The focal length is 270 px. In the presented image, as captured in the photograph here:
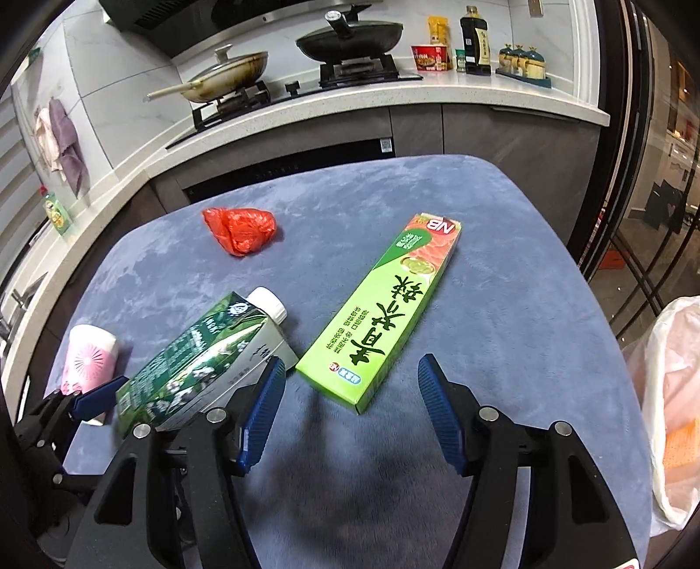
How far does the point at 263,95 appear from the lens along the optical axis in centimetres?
55.6

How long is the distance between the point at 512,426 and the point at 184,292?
0.922 feet

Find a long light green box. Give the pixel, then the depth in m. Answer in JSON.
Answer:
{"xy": [385, 307], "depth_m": 0.153}

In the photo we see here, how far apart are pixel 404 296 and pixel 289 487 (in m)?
0.129

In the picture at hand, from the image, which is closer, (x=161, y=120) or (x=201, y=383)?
(x=201, y=383)

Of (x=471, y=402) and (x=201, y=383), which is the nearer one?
(x=471, y=402)

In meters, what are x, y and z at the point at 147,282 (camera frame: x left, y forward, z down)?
(0.249, 0.263, -0.014)

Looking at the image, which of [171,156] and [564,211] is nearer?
[171,156]

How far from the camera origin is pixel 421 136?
1.738 ft

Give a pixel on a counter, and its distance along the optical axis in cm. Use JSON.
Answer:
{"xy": [438, 94], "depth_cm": 43.5}

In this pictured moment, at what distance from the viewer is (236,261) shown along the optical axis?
249 millimetres

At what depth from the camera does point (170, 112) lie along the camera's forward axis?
729 mm

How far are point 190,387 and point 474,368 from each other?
16.1cm

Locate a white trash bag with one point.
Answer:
[670, 394]

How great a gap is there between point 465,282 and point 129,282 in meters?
0.393

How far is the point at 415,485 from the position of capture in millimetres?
113

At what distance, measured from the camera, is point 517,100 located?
16.01 inches

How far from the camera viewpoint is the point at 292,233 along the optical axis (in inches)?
10.27

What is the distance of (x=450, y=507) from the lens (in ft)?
0.331

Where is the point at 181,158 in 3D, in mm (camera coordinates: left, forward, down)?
(439, 535, -352)
